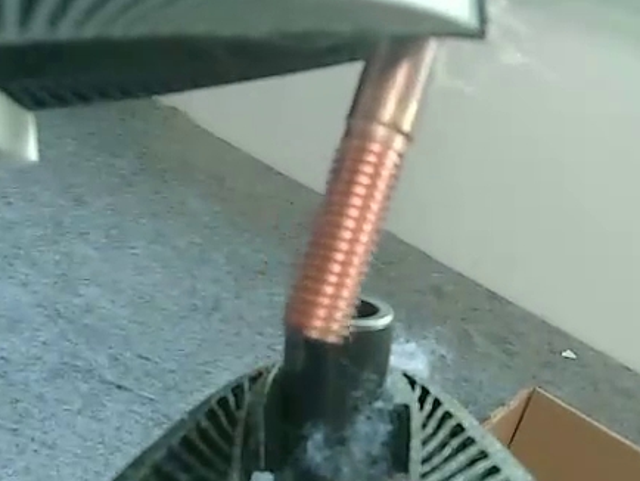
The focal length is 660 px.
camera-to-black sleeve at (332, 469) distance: 0.11m
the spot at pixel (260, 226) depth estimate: 0.53m
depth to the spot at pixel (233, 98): 0.68m
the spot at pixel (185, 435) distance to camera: 0.10m
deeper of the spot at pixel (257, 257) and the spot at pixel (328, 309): the spot at pixel (257, 257)
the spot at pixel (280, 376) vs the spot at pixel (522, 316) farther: the spot at pixel (522, 316)
